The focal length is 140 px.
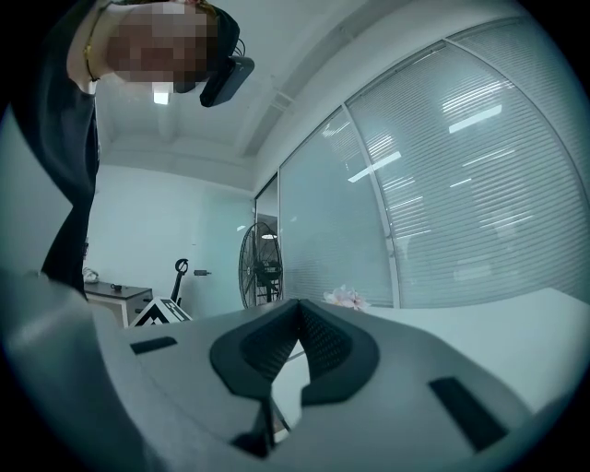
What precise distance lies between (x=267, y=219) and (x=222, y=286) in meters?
1.20

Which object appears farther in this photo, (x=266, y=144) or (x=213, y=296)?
(x=266, y=144)

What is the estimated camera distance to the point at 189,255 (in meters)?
1.70

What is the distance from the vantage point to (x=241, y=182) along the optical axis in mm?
2434

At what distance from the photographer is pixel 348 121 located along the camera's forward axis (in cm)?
90.9

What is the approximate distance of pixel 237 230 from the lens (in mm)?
2173

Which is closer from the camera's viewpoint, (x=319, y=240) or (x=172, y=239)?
(x=319, y=240)

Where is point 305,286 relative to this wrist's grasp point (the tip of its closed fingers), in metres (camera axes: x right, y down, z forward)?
(0.073, 0.395, 1.038)

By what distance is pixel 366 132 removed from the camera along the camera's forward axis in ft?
2.58

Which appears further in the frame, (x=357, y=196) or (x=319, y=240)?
(x=319, y=240)

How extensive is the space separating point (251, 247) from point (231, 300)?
126.5 centimetres

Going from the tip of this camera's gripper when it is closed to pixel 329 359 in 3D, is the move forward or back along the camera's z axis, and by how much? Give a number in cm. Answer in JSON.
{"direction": "back", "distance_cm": 4.4}

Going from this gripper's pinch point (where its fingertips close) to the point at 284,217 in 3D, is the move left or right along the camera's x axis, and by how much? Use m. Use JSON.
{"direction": "left", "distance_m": 0.141}

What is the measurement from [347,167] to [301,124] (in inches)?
39.88

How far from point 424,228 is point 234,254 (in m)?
2.23

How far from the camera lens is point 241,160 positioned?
2.54 meters

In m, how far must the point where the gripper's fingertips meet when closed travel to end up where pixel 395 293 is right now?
0.72

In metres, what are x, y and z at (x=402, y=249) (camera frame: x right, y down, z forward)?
(0.518, 0.077, 0.594)

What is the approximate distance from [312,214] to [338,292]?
2.886ft

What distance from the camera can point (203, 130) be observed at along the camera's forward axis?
1938mm

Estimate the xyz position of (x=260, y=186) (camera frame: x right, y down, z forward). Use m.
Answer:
(-0.632, -0.800, 2.240)

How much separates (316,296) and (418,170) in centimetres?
106.2

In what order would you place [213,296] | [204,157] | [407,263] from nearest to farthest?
[407,263], [213,296], [204,157]

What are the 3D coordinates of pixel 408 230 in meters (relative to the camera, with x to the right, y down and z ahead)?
(0.545, -0.019, 0.578)

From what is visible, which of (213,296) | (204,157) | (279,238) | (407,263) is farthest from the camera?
(204,157)

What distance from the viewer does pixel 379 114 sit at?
2.290ft

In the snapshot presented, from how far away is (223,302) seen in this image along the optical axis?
5.850 feet
